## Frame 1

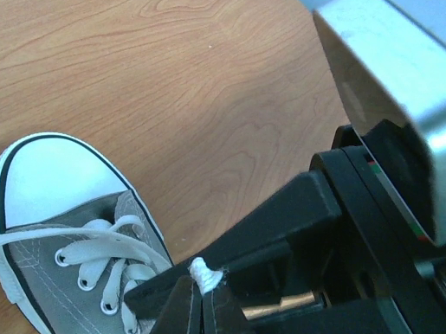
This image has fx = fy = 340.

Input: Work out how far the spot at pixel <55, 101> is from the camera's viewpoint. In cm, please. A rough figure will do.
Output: 25 cm
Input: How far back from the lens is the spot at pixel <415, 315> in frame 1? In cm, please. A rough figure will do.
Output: 8 cm
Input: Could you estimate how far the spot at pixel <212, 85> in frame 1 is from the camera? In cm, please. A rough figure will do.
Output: 35 cm
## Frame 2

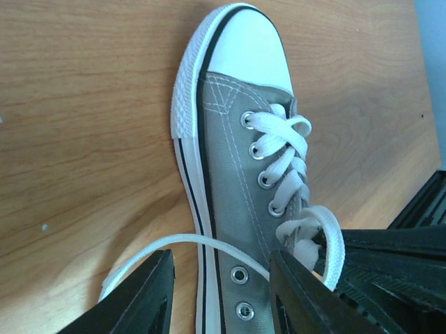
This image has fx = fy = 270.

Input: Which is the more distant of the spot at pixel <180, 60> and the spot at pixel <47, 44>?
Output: the spot at pixel <180, 60>
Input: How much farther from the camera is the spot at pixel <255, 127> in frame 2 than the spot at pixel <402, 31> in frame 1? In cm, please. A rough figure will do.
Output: 8 cm
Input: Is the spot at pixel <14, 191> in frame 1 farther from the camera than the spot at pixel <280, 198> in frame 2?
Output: yes
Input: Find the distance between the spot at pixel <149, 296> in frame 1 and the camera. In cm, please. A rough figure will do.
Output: 11 cm
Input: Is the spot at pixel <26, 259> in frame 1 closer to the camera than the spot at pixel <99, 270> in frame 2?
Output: no
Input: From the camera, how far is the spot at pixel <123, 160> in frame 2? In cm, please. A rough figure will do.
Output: 14 cm
